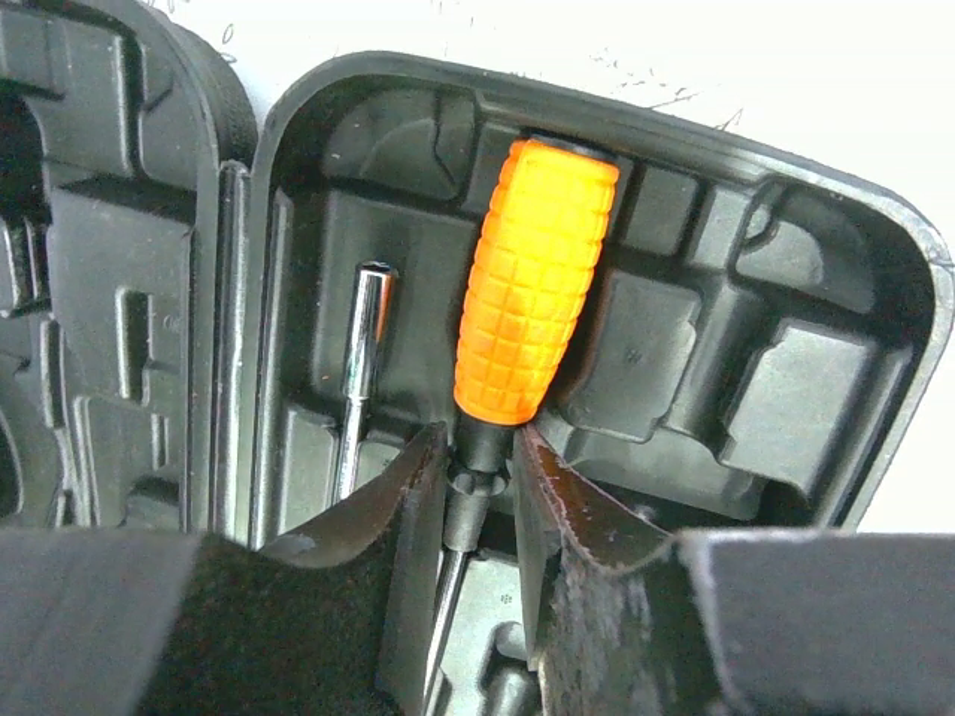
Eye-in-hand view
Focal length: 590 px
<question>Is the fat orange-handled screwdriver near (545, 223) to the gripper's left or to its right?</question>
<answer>Right.</answer>
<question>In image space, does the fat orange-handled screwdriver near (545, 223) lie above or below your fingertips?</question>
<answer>Above.</answer>
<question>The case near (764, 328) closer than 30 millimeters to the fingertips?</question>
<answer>Nope.</answer>
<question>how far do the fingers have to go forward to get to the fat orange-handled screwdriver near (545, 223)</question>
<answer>0.6 inches.</answer>
